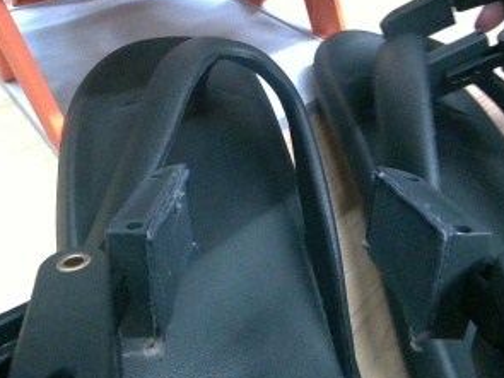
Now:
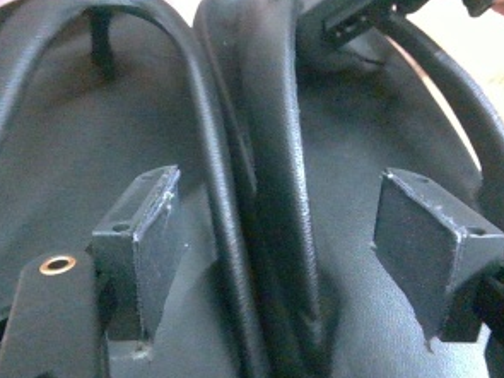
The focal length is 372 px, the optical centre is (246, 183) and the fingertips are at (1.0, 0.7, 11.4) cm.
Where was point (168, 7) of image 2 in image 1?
[272, 61]
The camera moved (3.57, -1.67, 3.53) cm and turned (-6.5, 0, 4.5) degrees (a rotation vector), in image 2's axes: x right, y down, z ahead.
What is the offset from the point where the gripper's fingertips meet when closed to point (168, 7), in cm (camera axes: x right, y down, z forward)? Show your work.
Match in image 1: (272, 61)
Lens distortion: small
Without the rotation = (272, 61) rotated by (6.5, 0, -4.5) degrees = (261, 10)
Parallax in x = 261 − 168 = 93 px
Pixels from centre = 261 − 246 = 15 px
Depth = (focal length × move right − pixels from centre × move ahead) / parallax = (372 × 3.57 − 15 × 3.53) / 93 = (1328.04 − 52.95) / 93 = 1275.09 / 93 = 13.7 cm
Right of the camera = (x − centre x) × depth / focal length = (168 − 246) × 13.7 / 372 = -2.9 cm
Down from the camera = (y − centre y) × depth / focal length = (7 − 183) × 13.7 / 372 = -6.5 cm
Offset = (right, down, depth) − fingertips = (-2.9, -6.5, 13.7) − (1.0, 0.7, 11.4) = (-3.9, -7.2, 2.3) cm
Between the fingers? no
